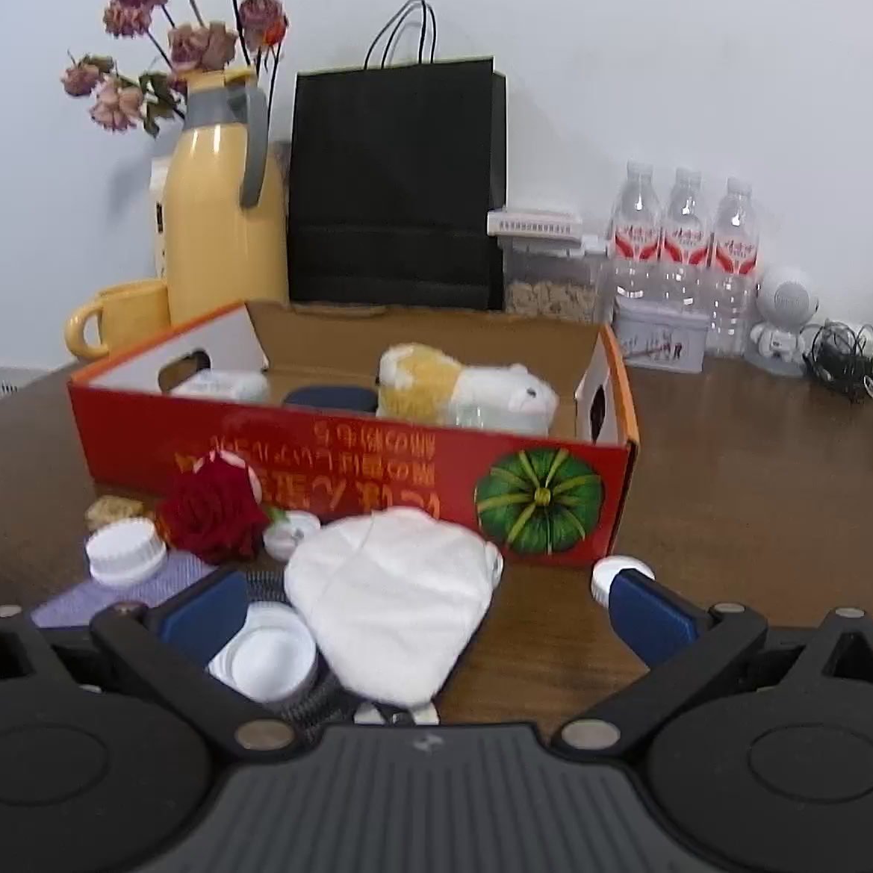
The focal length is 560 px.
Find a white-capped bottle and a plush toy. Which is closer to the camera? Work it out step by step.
White-capped bottle: pixel (638, 213), depth ≈ 60.3 cm
Plush toy: pixel (427, 385), depth ≈ 35.2 cm
Depths: 35.2 < 60.3
Answer: plush toy
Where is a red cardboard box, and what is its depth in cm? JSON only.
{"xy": [547, 500], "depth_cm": 25.0}
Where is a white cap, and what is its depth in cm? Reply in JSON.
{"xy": [124, 550], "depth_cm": 22.7}
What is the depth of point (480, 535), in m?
0.267
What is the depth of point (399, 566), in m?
0.219
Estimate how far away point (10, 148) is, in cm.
83.3
